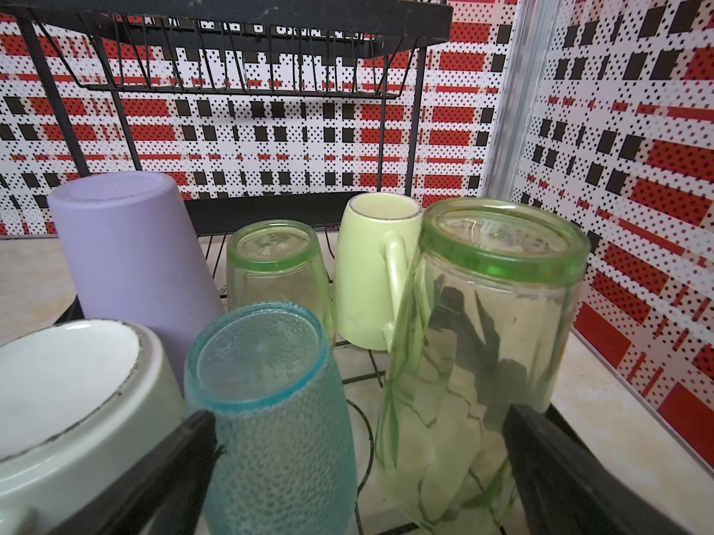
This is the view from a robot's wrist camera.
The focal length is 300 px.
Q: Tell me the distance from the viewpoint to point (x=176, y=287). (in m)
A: 0.18 meters
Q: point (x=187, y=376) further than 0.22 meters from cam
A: no
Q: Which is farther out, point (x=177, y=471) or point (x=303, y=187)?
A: point (x=303, y=187)
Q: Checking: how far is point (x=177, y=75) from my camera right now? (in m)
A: 0.31 meters
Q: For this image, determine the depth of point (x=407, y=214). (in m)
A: 0.22 meters
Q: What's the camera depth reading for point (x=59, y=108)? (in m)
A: 0.21 meters
